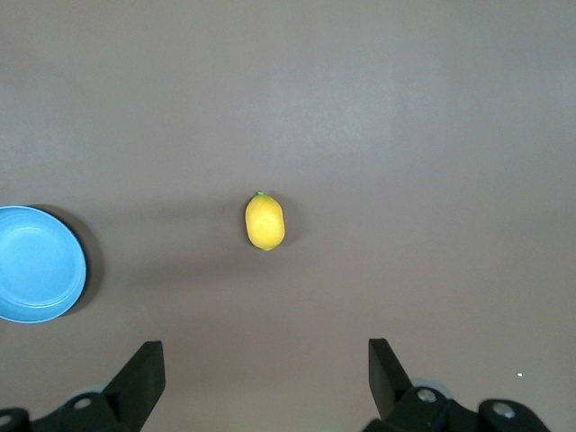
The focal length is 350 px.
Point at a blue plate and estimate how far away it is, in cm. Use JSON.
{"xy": [42, 261], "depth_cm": 57.6}
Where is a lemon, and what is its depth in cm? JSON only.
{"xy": [265, 218], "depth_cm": 51.8}
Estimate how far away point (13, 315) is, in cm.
57.7
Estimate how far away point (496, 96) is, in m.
0.556
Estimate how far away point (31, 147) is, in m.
0.550
